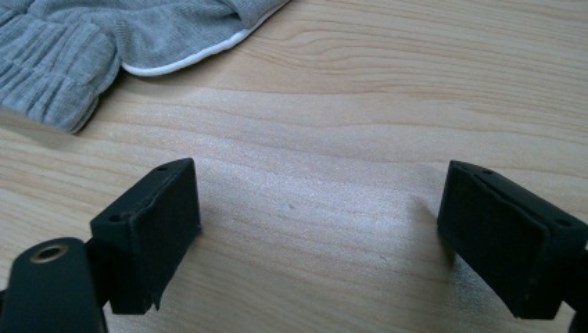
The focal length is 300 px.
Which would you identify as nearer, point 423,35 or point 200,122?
point 200,122

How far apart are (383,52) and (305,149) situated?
63 mm

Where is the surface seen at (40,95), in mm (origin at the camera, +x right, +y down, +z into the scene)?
(-95, -27, 112)

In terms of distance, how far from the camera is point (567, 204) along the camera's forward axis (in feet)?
0.340

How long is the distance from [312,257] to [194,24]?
4.20 inches

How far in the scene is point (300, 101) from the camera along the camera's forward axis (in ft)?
0.406

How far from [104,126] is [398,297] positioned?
123 millimetres

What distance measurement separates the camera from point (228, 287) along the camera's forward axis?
9.1 cm

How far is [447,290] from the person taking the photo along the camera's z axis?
0.298 ft

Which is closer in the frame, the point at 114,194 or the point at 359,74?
the point at 114,194

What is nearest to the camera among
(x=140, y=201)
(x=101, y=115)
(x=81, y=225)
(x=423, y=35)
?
(x=140, y=201)

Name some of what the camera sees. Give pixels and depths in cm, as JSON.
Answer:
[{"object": "shorts", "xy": [104, 42], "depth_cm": 11.4}]

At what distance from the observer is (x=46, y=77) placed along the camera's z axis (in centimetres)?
11.6

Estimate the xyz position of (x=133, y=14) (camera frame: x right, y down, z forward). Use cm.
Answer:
(-6.6, -6.2, 12.3)

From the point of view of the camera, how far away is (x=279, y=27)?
0.145 meters

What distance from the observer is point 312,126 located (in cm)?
11.8

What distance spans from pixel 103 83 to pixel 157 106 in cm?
2.1

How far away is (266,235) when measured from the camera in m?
0.099
